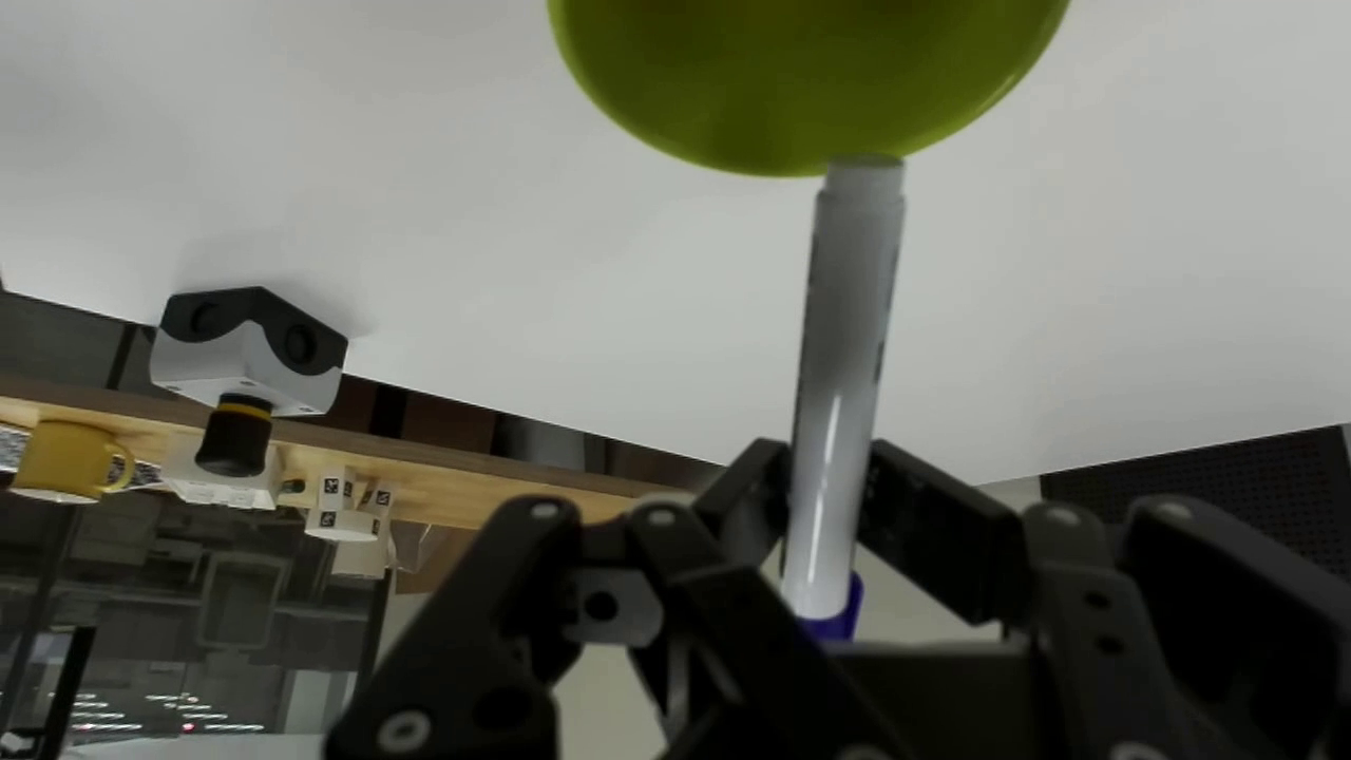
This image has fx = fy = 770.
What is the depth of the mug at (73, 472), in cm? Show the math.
Actual span ~ 9.6 cm
Endpoints: (68, 502), (83, 425)
Span in the image = sqrt((83 - 68)**2 + (502 - 425)**2) = 78 px
Distance from the camera = focal length * actual span / span in the image = 770 * 9.6 / 78 = 94.8 cm
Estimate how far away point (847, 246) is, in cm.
13.5
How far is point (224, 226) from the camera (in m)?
0.404
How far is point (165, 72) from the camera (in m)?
0.298
